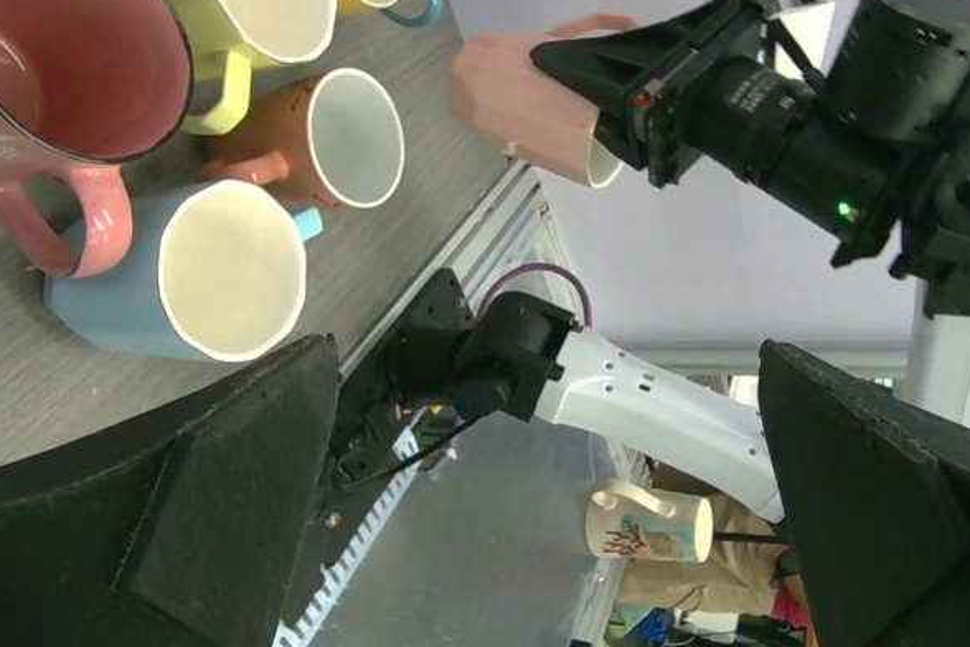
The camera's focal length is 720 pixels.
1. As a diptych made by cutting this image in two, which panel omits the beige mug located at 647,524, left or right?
left
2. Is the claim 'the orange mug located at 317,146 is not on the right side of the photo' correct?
yes
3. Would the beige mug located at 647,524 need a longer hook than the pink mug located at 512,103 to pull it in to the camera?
yes
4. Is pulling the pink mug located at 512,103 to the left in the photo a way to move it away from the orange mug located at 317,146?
no
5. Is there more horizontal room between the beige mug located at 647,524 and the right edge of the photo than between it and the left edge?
no
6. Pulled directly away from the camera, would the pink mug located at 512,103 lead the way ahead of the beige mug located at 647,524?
no
